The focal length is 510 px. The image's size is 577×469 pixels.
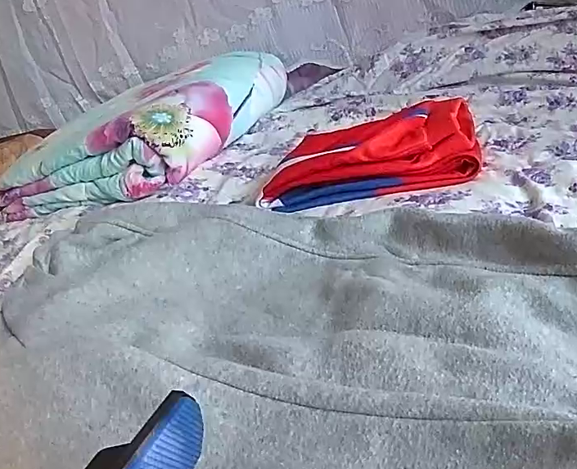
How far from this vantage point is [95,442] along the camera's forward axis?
228 mm

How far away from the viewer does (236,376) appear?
0.784 ft

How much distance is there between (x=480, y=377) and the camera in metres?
0.204

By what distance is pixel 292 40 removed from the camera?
944 millimetres

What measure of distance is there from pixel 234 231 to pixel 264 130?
0.472 m

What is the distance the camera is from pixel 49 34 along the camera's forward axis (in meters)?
1.046

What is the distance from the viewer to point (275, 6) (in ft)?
3.011

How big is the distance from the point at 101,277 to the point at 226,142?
1.463ft

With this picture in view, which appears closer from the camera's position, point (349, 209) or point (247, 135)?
point (349, 209)

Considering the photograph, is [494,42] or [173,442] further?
[494,42]

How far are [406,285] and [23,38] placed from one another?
3.881ft

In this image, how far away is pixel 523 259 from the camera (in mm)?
281

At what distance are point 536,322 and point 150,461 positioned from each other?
0.211 meters

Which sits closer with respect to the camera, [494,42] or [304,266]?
[304,266]

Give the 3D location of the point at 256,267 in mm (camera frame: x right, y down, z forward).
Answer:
(-24, 24, 381)

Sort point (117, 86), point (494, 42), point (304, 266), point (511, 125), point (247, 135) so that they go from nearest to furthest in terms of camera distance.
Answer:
point (304, 266)
point (511, 125)
point (494, 42)
point (247, 135)
point (117, 86)

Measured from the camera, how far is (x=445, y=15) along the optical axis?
0.794 meters

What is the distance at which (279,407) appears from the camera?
224 mm

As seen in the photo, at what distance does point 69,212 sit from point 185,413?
0.669 meters

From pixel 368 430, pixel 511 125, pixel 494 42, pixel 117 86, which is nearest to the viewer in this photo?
pixel 368 430

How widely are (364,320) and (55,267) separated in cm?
31.7

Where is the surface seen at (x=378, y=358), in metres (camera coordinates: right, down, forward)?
(0.043, 0.060, 0.237)

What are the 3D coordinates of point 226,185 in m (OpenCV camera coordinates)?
(-0.077, -0.059, 0.613)
